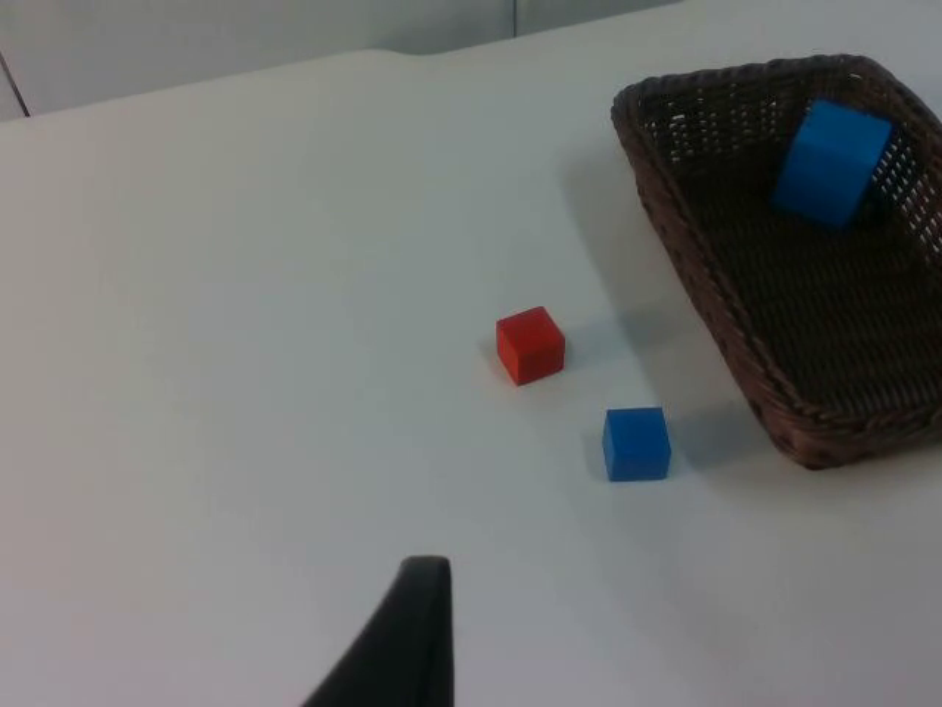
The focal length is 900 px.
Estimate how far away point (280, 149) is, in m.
0.661
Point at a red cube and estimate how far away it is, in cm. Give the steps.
Pixel: (530, 346)
Edges: (518, 312), (542, 378)
Span in pixels = sqrt((542 - 518)**2 + (378 - 312)**2) = 70 px
Actual span ~ 4.0 cm
Distance from the camera = focal length * actual span / span in pixels = 900 * 4.0 / 70 = 51.4 cm
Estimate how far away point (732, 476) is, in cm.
47.1
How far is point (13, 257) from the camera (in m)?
0.589
